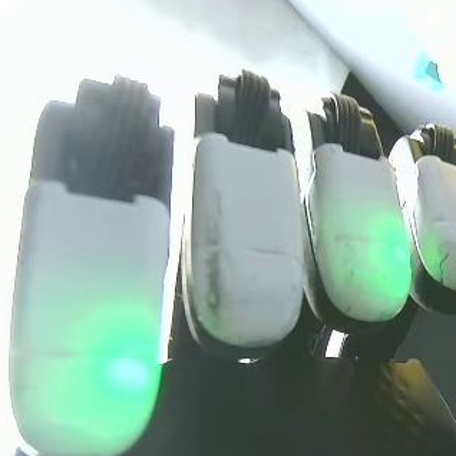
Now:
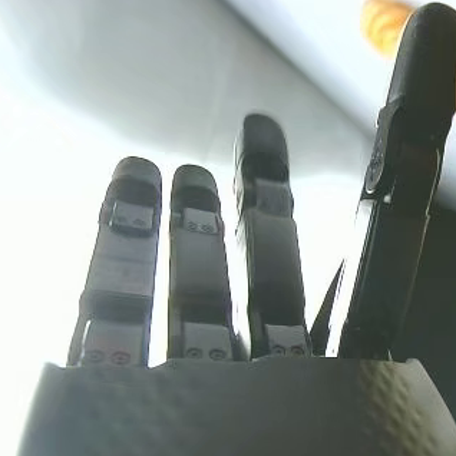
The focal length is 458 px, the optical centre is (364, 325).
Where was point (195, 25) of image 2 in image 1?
out of view
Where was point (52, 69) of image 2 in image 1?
out of view
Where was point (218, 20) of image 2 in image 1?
out of view
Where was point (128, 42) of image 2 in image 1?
out of view
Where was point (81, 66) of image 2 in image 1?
out of view
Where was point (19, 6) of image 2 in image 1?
out of view
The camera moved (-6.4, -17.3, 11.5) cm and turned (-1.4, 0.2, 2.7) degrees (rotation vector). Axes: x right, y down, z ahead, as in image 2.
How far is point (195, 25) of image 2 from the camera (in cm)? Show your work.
Match in image 1: out of view, so can't triangulate
Estimated depth ≈ 32.1 cm
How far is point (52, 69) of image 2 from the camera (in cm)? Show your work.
Match in image 1: out of view, so can't triangulate
Estimated depth ≈ 27.3 cm
